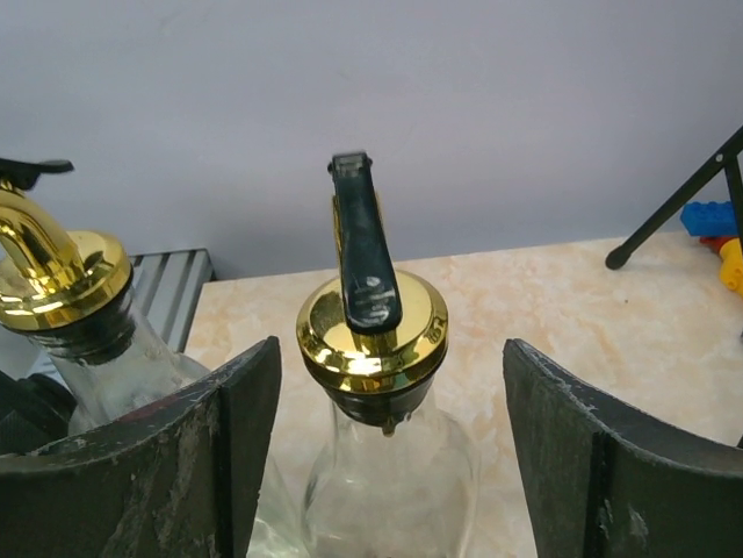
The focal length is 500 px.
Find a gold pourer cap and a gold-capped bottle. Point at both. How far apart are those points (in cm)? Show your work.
Gold pourer cap: at (62, 276), depth: about 12.9 cm
Gold-capped bottle: at (389, 502), depth: about 14.3 cm
Difference in the image plane: about 10.6 cm
Depth difference = 14.3 - 12.9 = 1.4 cm
Distance = sqrt(difference in the image plane^2 + depth difference^2) = sqrt(10.6^2 + 1.4^2) = 10.7 cm
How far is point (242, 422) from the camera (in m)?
0.11
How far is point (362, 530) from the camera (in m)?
0.15
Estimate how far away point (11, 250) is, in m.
0.12
